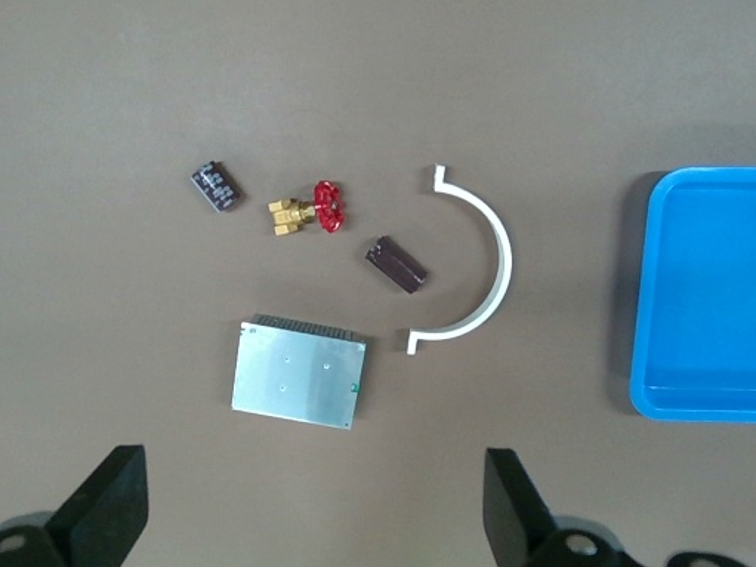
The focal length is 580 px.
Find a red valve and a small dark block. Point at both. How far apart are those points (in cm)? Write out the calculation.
Red valve: pixel (327, 203), depth ~ 55.7 cm
Small dark block: pixel (386, 255), depth ~ 58.3 cm
Difference in the image plane ~ 7.7 cm
Depth difference = 58.3 - 55.7 = 2.6 cm
Distance = sqrt(difference in the image plane**2 + depth difference**2) = sqrt(7.7**2 + 2.6**2) = 8.1 cm
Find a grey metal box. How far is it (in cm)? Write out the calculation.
Pixel: (298, 370)
Opposite edges: (236, 360), (360, 382)
Apparent span = sqrt((360 - 236)**2 + (382 - 360)**2) = 126 px
True span ~ 13.1 cm
Distance = focal length * true span / apparent span = 580 * 13.1 / 126 = 60.3 cm
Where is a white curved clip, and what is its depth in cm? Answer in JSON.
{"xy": [505, 256], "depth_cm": 57.8}
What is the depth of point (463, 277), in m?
0.61
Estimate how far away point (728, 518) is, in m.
0.65
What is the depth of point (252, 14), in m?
0.57
